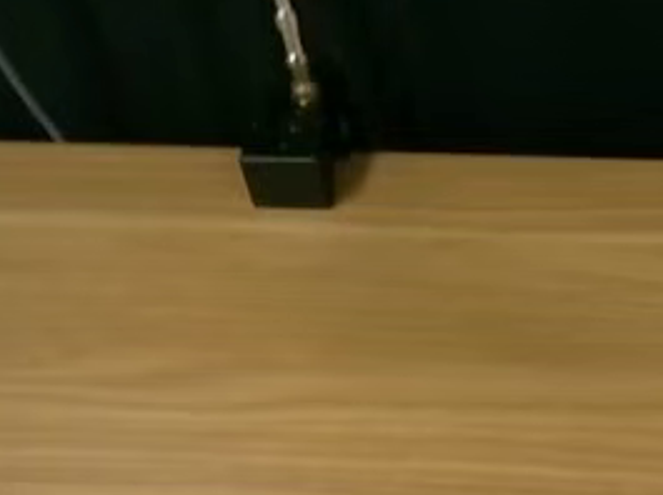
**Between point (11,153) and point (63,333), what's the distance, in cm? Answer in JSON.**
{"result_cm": 16.4}

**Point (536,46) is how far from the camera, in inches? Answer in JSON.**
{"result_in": 24.1}

